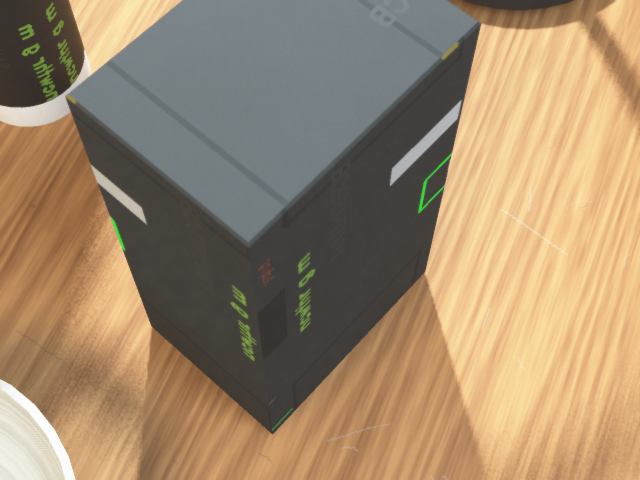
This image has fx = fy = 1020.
how far away is the surface at (x=598, y=463) from the camera in this shot
[cm] Tell me briefly. -> About 39.0 cm from the camera.
What's the depth of the box at (x=277, y=176) in this frame, in cm? Tell me briefly. -> About 25.9 cm.
What's the distance to the surface at (x=273, y=184) from the camera position, in cm? Tell me briefly. -> Roughly 25.8 cm.
Who is nearer to the camera, the surface at (x=239, y=108) or the surface at (x=546, y=186)? Answer in a sentence. -> That would be the surface at (x=239, y=108).
Tell me the distance from the viewpoint to the surface at (x=118, y=178). [cm] Answer in a sentence. -> I'd say 29.1 cm.
Between the surface at (x=239, y=108) and the box at (x=277, y=176), what's the distance, in cm? Tell me briefly. -> About 2.3 cm.
